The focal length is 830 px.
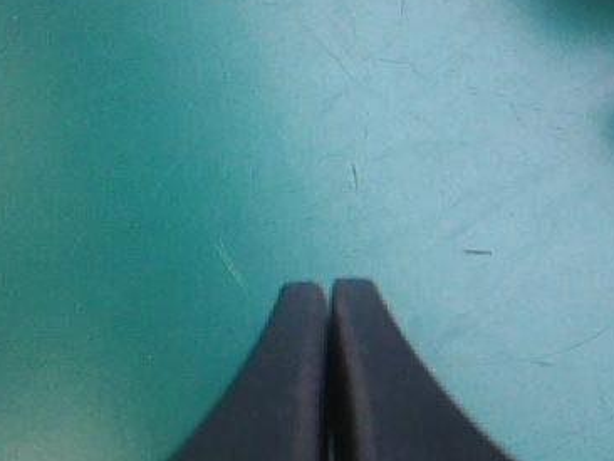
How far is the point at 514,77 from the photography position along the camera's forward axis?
11.78 inches

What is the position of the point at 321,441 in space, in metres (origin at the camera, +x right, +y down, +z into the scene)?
(0.002, 0.023, 0.094)

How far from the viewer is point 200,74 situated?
311mm

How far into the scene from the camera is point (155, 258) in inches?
11.71

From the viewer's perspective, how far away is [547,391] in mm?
277

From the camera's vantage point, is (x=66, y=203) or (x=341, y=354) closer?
(x=341, y=354)

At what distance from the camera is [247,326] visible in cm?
29.0

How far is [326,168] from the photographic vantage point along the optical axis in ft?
0.980

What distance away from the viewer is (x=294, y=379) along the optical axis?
92mm

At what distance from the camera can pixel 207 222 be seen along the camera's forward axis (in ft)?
0.980

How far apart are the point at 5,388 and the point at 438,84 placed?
0.184 metres

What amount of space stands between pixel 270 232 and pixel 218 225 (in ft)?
0.062

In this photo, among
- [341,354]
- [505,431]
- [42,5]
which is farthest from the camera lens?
[42,5]

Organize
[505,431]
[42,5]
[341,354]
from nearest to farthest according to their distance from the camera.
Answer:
1. [341,354]
2. [505,431]
3. [42,5]

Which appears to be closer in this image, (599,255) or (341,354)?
(341,354)

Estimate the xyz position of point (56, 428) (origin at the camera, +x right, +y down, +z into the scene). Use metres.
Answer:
(-0.083, 0.065, 0.289)

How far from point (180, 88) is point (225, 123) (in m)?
0.023

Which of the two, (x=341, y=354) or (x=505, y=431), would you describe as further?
(x=505, y=431)

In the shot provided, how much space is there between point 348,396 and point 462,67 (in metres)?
0.231

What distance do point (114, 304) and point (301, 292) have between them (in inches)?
7.61

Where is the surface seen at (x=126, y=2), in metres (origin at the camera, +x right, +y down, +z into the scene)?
(-0.071, -0.090, 0.319)

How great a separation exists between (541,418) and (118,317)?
0.144 meters

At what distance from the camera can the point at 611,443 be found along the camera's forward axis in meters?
0.273
